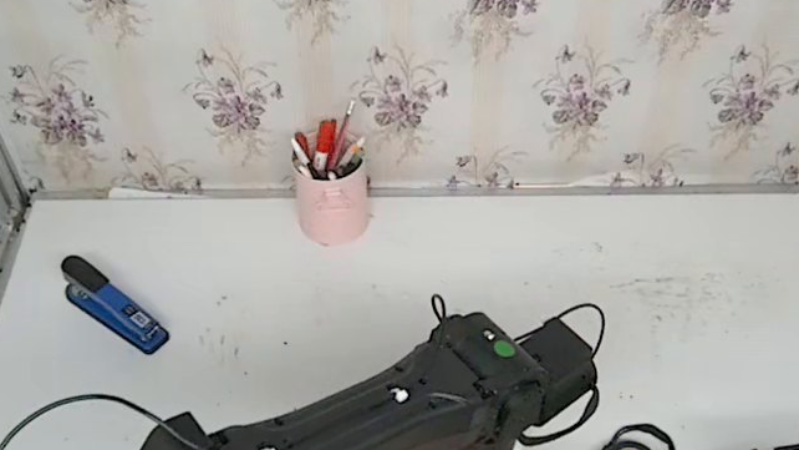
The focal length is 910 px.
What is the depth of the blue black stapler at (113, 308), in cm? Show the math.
Edge pixels: (60, 268), (166, 348)
Real size ≈ 16.2 cm
Apparent size = √((166 − 60)² + (348 − 268)²) = 133 px
Depth = focal length × real size ÷ apparent size = 910 × 16.2 ÷ 133 = 110.8 cm
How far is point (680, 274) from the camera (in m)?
1.15
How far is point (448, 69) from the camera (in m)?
1.13
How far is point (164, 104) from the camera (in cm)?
116.6
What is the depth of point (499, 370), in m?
0.61
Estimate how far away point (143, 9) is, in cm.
106.3
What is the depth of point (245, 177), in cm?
123.9
